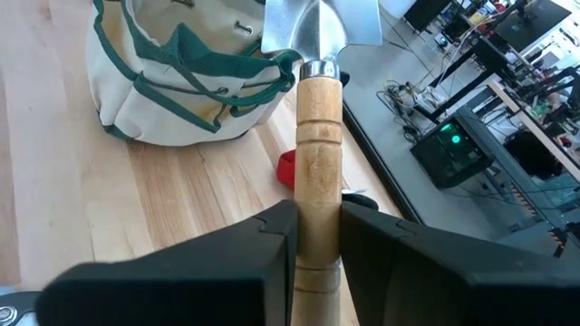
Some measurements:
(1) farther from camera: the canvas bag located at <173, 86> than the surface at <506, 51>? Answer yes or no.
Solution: no
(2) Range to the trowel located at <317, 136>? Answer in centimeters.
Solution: 10.0 cm
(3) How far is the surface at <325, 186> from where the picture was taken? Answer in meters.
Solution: 0.095 m
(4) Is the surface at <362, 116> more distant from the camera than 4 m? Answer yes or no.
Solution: no
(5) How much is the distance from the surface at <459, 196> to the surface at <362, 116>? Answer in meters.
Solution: 1.361 m
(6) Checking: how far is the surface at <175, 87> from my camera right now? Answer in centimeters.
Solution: 22.9 cm
